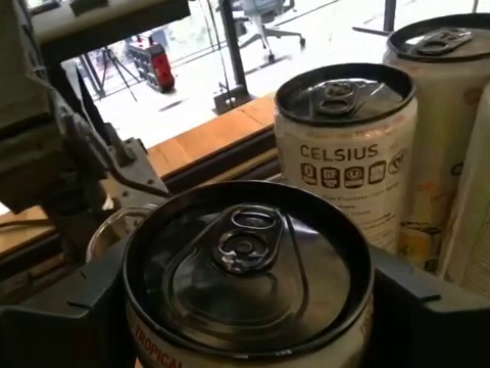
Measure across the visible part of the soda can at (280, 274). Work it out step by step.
True size: about 5.3 cm
Opposite edges: (121, 274), (374, 274)
Size in pixels = 374 - 121 = 253 px
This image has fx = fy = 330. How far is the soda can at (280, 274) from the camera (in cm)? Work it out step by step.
Depth = focal length * true size / size in pixels = 330 * 5.3 / 253 = 6.9 cm
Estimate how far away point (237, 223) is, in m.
0.08
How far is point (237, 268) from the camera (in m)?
0.07
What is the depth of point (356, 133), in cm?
14.1
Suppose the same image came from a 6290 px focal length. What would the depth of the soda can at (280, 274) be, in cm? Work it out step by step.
Depth = focal length * true size / size in pixels = 6290 * 5.3 / 253 = 131.8 cm
